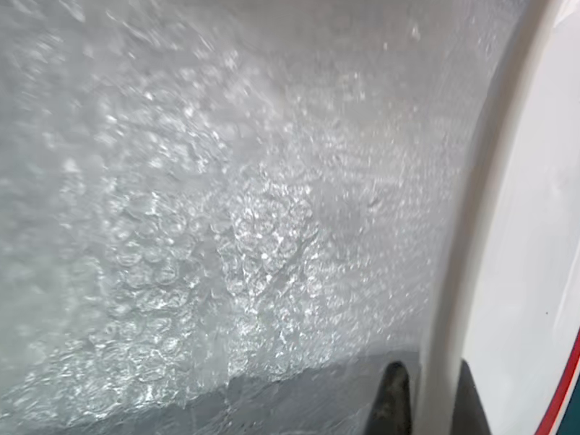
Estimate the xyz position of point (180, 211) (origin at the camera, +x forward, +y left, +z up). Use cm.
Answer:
(23.9, 4.5, 0.5)

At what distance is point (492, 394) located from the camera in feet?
0.507

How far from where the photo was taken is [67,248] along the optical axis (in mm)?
214

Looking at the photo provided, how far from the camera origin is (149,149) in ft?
0.712

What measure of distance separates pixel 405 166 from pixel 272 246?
119 mm

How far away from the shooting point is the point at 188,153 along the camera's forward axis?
0.228 m

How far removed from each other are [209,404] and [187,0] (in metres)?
0.205

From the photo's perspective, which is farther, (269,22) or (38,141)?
(269,22)

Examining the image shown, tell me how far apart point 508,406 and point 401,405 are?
0.102 meters

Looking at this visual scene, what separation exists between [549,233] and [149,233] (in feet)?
0.542

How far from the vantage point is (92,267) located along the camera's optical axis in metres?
0.224

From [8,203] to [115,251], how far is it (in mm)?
44

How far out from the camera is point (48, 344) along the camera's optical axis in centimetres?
22.8

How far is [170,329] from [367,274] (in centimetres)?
15.1

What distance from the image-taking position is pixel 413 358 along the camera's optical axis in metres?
0.482

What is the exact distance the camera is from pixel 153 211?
230mm

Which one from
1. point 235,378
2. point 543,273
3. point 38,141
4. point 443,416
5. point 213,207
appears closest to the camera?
point 443,416

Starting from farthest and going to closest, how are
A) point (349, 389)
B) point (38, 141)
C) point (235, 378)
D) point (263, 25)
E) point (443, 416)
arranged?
point (349, 389) > point (235, 378) > point (263, 25) > point (38, 141) > point (443, 416)

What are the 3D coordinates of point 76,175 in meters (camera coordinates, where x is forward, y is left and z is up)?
(0.204, 0.073, 0.017)

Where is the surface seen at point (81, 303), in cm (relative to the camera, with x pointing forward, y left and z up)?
(22.9, 7.6, -2.8)

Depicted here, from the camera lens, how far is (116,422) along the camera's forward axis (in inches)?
10.58

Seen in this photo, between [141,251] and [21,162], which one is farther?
[141,251]
